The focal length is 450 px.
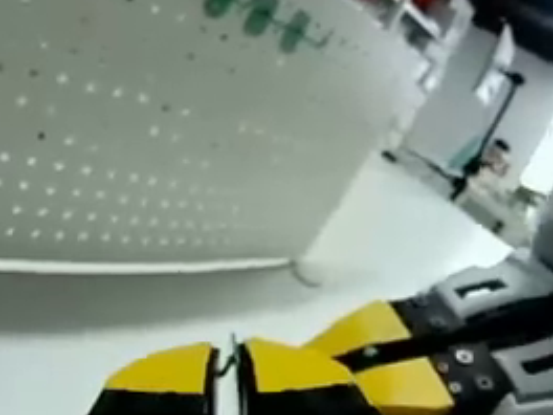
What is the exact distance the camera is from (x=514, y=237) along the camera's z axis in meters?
3.144

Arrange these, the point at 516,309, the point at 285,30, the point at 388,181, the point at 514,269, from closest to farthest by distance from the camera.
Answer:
the point at 516,309
the point at 514,269
the point at 285,30
the point at 388,181

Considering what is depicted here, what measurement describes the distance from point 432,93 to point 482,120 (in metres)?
0.714

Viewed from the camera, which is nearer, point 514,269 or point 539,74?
point 514,269

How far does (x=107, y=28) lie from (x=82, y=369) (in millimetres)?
283

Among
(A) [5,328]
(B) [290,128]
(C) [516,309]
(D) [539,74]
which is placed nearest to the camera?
(C) [516,309]

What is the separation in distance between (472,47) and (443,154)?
1373 mm

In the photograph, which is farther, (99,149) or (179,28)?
(99,149)

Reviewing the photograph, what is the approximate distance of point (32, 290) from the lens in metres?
0.376

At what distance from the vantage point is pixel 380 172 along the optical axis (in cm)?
175.5

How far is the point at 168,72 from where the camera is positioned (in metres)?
0.357

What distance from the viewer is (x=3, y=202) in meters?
0.330

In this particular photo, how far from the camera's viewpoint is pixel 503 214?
3.196 m

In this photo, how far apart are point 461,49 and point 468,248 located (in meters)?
4.328

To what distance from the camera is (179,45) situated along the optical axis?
34.6 centimetres

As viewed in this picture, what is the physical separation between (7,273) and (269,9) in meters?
0.356

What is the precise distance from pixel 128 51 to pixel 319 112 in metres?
0.262

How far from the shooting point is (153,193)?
0.437 meters

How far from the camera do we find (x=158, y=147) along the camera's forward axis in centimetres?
40.2

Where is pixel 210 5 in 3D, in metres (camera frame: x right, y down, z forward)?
(-0.053, -0.167, 0.340)

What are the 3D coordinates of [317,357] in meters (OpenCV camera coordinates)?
(0.010, 0.035, 0.100)

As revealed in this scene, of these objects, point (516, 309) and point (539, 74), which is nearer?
point (516, 309)

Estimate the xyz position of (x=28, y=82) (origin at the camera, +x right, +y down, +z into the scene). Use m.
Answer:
(-0.183, -0.088, 0.283)
